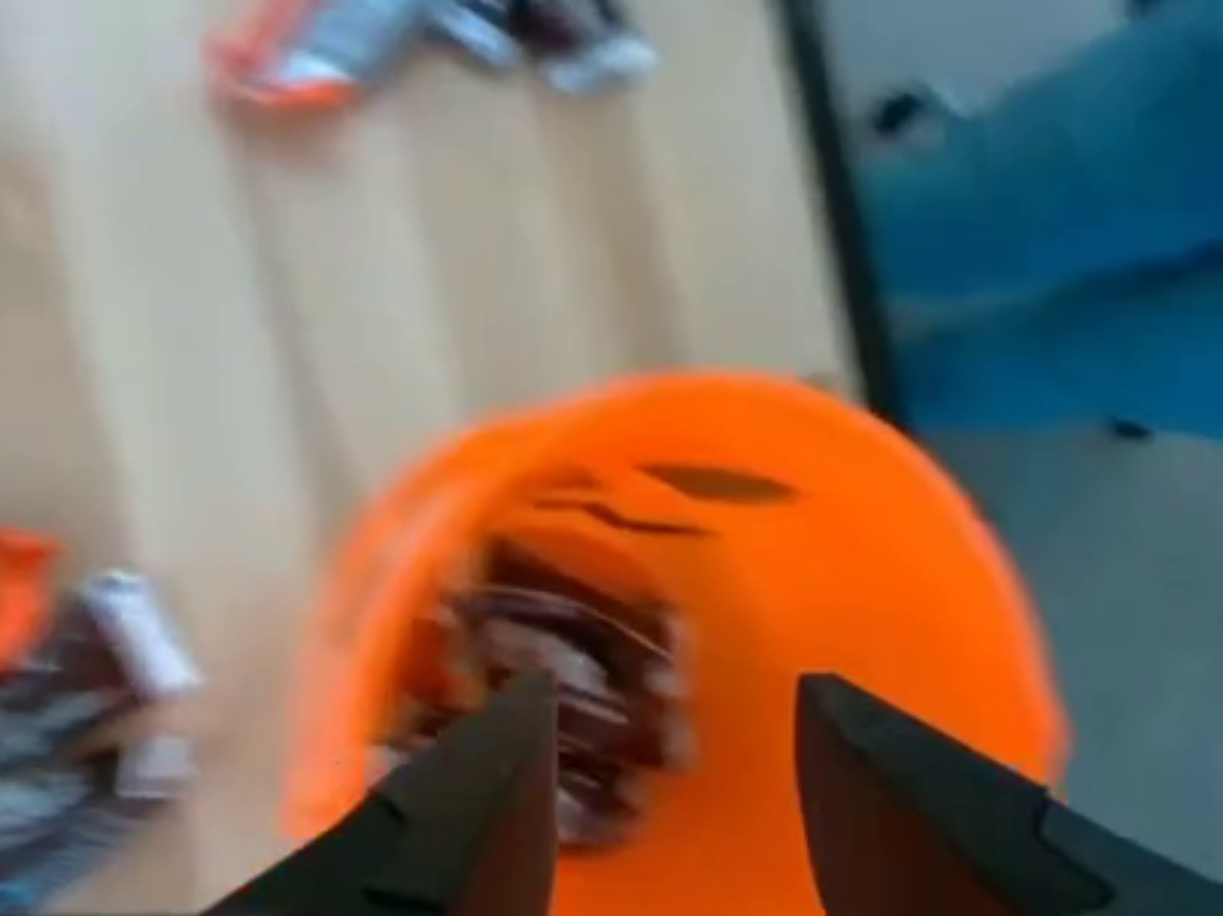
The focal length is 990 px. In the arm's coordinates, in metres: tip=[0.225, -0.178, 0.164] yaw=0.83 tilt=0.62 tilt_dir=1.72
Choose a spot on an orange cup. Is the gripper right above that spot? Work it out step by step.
Orange cup: at (887, 580)
Going straight down, the gripper lands at: (392, 688)
Offset right in the picture ≈ 0.096 m
Offset up in the picture ≈ 0.024 m
Picture right, in the arm's axes = (cos(yaw), sin(yaw)) = (cos(0.83), sin(0.83)) = (0.675, 0.738)
Picture up, in the arm's axes = (-sin(yaw), cos(yaw)) = (-0.738, 0.675)
Move = offset right × picture right + offset up × picture up = 0.096 × (0.675, 0.738) + 0.024 × (-0.738, 0.675) = (0.047, 0.087) m
Goal = tip + move = (0.225, -0.178) + (0.047, 0.087) = (0.272, -0.091) m
Length of the move = √(0.047² + 0.087²) = 0.099 m
Lined up (within 0.02 m)? 0.099 ≥ 0.02, so no
